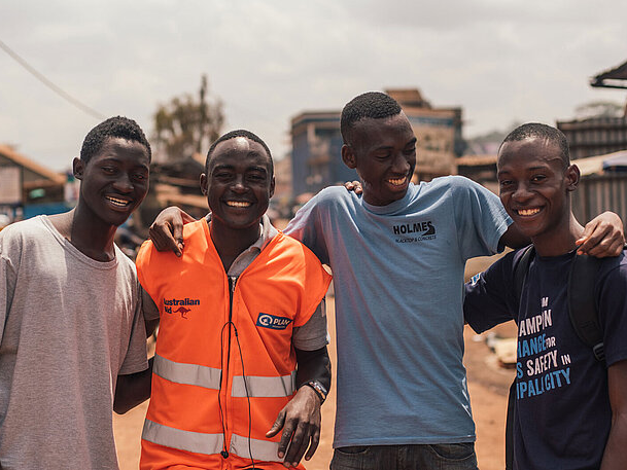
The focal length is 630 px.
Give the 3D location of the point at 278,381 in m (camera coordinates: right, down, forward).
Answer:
(-0.13, 0.55, 2.39)

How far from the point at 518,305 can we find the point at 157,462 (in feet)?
5.02

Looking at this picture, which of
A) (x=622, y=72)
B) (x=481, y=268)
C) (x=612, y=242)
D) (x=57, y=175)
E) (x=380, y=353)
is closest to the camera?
(x=612, y=242)

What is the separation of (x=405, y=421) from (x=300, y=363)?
18.1 inches

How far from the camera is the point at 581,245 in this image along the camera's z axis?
7.11 feet

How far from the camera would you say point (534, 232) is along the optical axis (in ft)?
7.59

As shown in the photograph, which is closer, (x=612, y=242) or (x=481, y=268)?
(x=612, y=242)

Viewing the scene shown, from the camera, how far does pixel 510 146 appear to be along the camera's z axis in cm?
235

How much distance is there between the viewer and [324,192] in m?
2.83

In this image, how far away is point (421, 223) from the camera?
103 inches

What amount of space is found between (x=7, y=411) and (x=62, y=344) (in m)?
0.29

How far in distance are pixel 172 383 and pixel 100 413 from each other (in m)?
0.29

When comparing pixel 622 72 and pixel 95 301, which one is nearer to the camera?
pixel 95 301

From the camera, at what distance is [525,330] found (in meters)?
2.35

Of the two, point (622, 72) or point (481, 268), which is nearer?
point (481, 268)

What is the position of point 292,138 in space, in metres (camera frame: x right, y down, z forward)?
(-1.59, -7.46, 48.60)

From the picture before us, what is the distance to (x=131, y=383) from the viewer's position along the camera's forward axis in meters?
2.64

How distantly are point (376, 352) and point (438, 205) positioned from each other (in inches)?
26.1

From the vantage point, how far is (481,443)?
18.9 ft

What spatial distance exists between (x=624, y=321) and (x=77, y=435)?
1.90m

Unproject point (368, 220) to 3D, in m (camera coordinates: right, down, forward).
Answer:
(0.23, -0.06, 2.68)

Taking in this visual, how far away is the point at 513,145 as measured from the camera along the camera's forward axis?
2.34 metres

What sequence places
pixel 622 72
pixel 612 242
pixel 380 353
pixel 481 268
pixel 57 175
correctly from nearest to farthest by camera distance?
pixel 612 242, pixel 380 353, pixel 481 268, pixel 622 72, pixel 57 175
